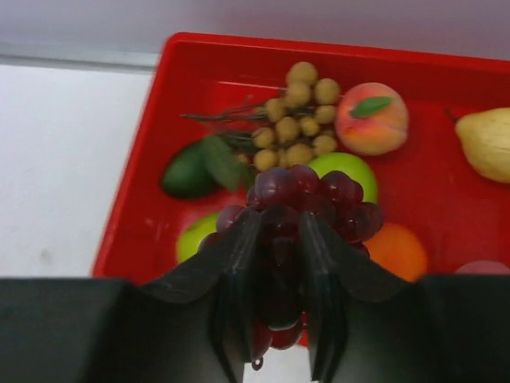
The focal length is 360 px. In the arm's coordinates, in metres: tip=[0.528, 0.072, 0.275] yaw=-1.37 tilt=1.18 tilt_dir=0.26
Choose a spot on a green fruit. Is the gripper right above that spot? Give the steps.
Green fruit: pixel (348, 163)
Spot straight below the gripper: (274, 214)
Offset right in the image ≈ 0.041 m
Offset up in the image ≈ 0.081 m
Image right, in the arm's axes = (cos(yaw), sin(yaw)) = (cos(-1.37), sin(-1.37)) = (0.199, -0.980)
Image up, in the arm's axes = (-sin(yaw), cos(yaw)) = (0.980, 0.199)
Move = offset right × image right + offset up × image up = 0.041 × (0.199, -0.980) + 0.081 × (0.980, 0.199) = (0.088, -0.024) m
Target = tip + move = (0.528, 0.072) + (0.088, -0.024) = (0.616, 0.048) m
Distance to move = √(0.088² + (-0.024)²) = 0.091 m
Lined up (within 0.02 m)? 0.091 ≥ 0.02, so no
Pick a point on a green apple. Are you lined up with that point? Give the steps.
Green apple: pixel (188, 243)
Spot straight below the gripper: (274, 214)
Offset right in the image ≈ -0.116 m
Offset up in the image ≈ 0.010 m (measured in the arm's xy plane; from this camera angle, the point appears below the landing spot)
Image right, in the arm's axes = (cos(yaw), sin(yaw)) = (cos(-1.37), sin(-1.37)) = (0.199, -0.980)
Image up, in the arm's axes = (-sin(yaw), cos(yaw)) = (0.980, 0.199)
Move = offset right × image right + offset up × image up = -0.116 × (0.199, -0.980) + 0.010 × (0.980, 0.199) = (-0.013, 0.116) m
Target = tip + move = (0.528, 0.072) + (-0.013, 0.116) = (0.515, 0.188) m
Distance to move = √((-0.013)² + 0.116²) = 0.117 m
Lined up (within 0.02 m)? 0.117 ≥ 0.02, so no
